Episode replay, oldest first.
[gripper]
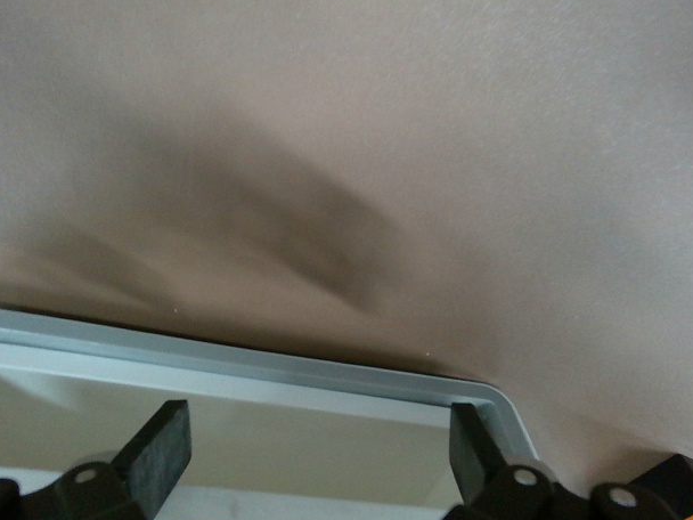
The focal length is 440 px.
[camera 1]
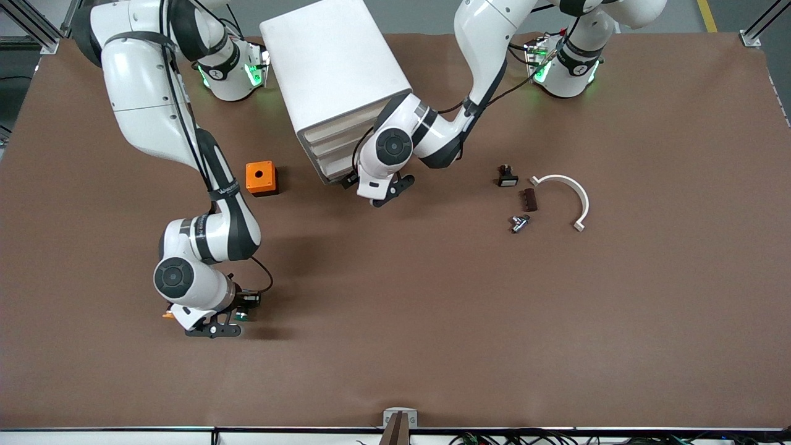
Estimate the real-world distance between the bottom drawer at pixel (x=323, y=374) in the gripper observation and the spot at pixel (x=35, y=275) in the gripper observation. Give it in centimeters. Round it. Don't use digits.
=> Fourteen centimetres
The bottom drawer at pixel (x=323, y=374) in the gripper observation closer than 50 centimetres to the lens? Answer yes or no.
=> Yes
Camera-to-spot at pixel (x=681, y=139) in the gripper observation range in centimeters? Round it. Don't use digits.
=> Sixteen centimetres
